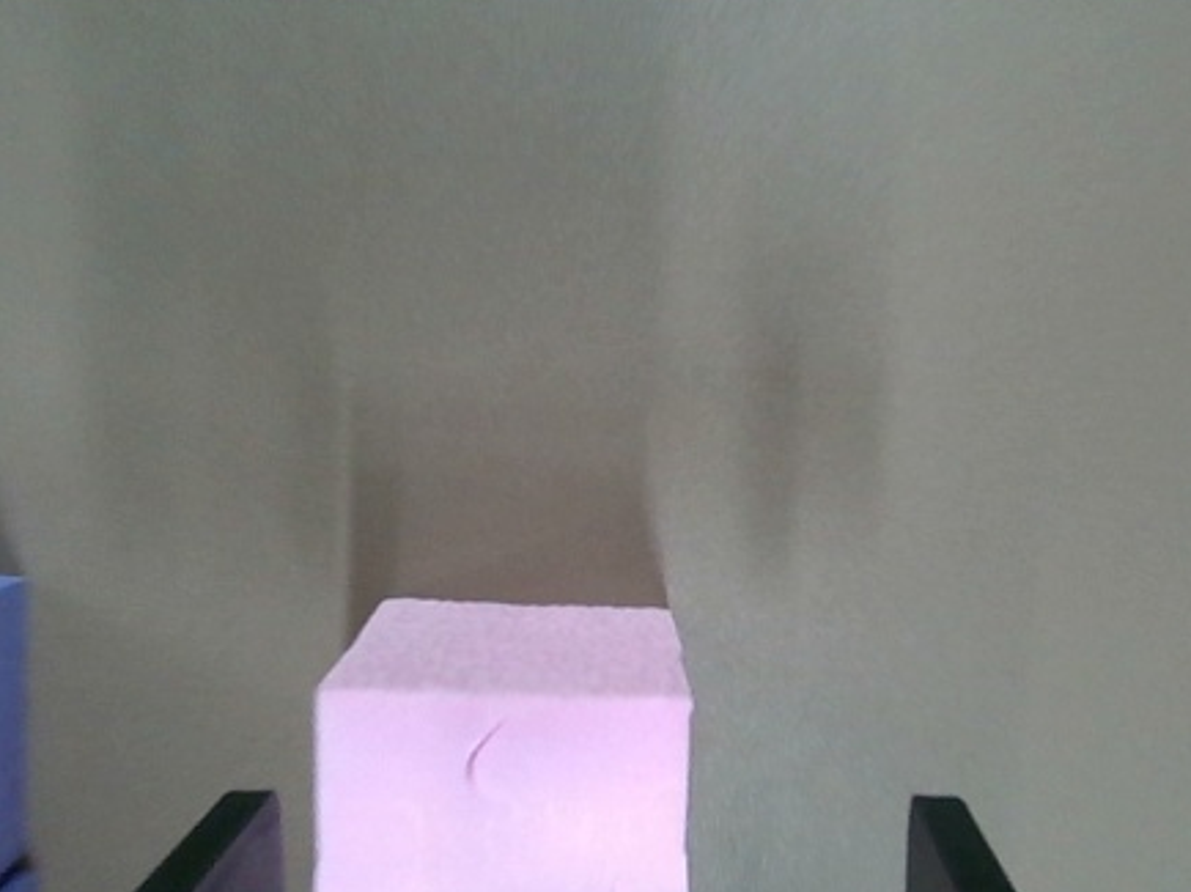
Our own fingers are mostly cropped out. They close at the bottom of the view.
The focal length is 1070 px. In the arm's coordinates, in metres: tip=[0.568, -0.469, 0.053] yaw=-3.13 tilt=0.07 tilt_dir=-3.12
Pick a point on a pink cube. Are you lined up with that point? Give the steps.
Pink cube: pixel (503, 841)
Where the gripper would land: (595, 855)
Error right in the picture ~ -0.014 m
Error up in the picture ~ 0.007 m
Picture right, in the arm's axes = (cos(yaw), sin(yaw)) = (cos(-3.13), sin(-3.13)) = (-1.000, -0.012)
Picture up, in the arm's axes = (-sin(yaw), cos(yaw)) = (0.012, -1.000)
Move = error right * picture right + error up * picture up = -0.014 * (-1.000, -0.012) + 0.007 * (0.012, -1.000) = (0.014, -0.007) m
Goal = tip + move = (0.568, -0.469) + (0.014, -0.007) = (0.582, -0.476) m
Length of the move = sqrt(0.014**2 + (-0.007)**2) = 0.016 m
Lined up (within 0.02 m)? 0.016 < 0.02, so yes
